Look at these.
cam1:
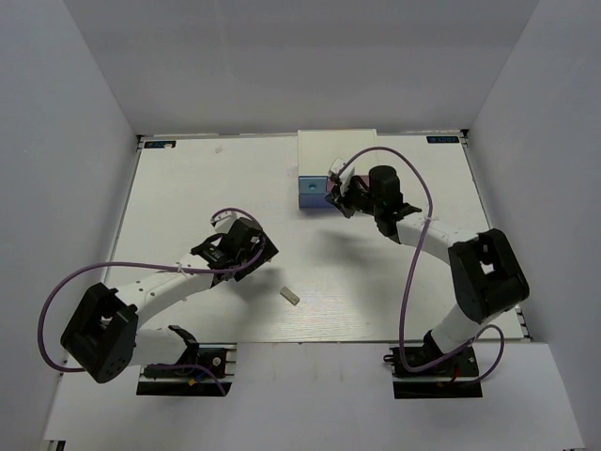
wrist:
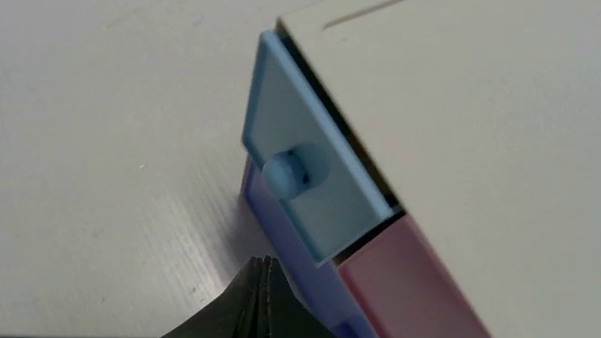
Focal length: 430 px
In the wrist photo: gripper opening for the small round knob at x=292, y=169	16 mm.
